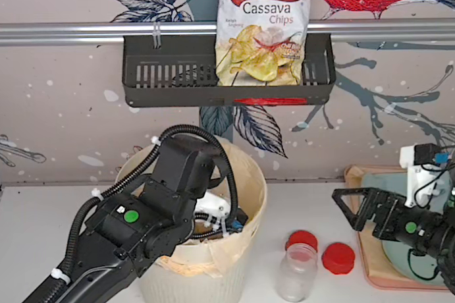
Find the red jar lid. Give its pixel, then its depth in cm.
(303, 236), 113.2 cm
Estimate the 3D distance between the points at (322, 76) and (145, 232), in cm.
63.5
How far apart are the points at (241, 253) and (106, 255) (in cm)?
33.6
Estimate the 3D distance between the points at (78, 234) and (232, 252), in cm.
32.1
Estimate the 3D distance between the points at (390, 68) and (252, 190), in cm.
46.8
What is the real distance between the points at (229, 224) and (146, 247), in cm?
19.2
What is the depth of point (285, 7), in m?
0.862
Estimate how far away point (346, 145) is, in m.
1.226
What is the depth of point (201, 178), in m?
0.558
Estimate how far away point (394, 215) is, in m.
0.680
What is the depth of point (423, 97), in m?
1.112
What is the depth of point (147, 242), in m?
0.502
